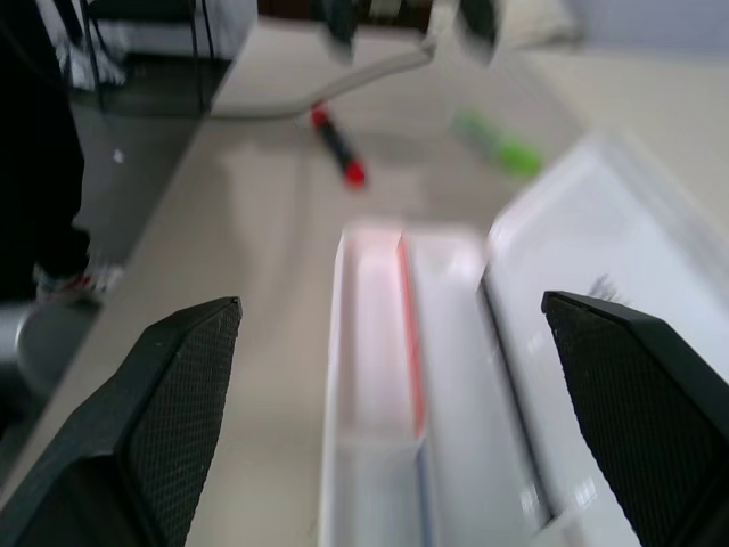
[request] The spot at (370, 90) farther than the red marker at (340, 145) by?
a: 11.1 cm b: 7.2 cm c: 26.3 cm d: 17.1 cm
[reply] a: 11.1 cm
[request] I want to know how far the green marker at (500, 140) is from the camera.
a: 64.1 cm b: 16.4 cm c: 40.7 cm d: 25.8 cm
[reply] c: 40.7 cm
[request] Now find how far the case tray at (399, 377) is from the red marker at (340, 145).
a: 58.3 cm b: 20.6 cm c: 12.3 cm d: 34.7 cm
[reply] b: 20.6 cm
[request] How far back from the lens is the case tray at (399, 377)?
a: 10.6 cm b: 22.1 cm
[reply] b: 22.1 cm
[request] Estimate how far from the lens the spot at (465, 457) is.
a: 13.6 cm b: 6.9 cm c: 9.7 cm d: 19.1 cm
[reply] d: 19.1 cm
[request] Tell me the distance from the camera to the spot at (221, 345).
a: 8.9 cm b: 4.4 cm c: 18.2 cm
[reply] a: 8.9 cm
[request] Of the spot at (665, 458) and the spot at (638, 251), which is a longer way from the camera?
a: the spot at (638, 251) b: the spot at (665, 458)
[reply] a: the spot at (638, 251)
